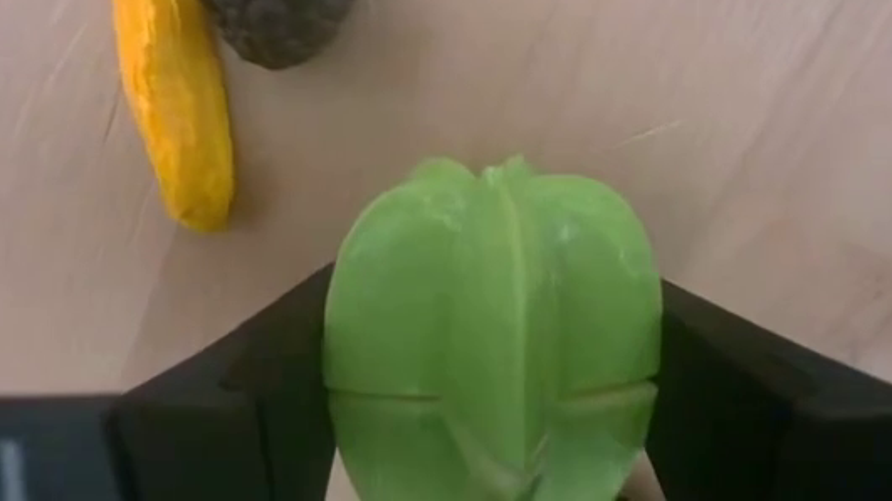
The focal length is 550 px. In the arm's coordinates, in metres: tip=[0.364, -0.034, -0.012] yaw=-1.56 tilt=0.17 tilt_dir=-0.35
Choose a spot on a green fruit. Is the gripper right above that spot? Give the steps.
Green fruit: pixel (493, 323)
Going straight down, the gripper lands at: (467, 287)
Offset right in the picture ≈ -0.002 m
Offset up in the picture ≈ 0.009 m (as if seen from straight overhead; perspective puts the point's pixel below the landing spot)
Picture right, in the arm's axes = (cos(yaw), sin(yaw)) = (cos(-1.56), sin(-1.56)) = (0.011, -1.000)
Picture up, in the arm's axes = (-sin(yaw), cos(yaw)) = (1.000, 0.011)
Move = offset right × picture right + offset up × picture up = -0.002 × (0.011, -1.000) + 0.009 × (1.000, 0.011) = (0.009, 0.002) m
Target = tip + move = (0.364, -0.034) + (0.009, 0.002) = (0.373, -0.032) m
Length of the move = √(0.009² + 0.002²) = 0.009 m
Lined up (within 0.02 m)? 0.009 < 0.02, so yes
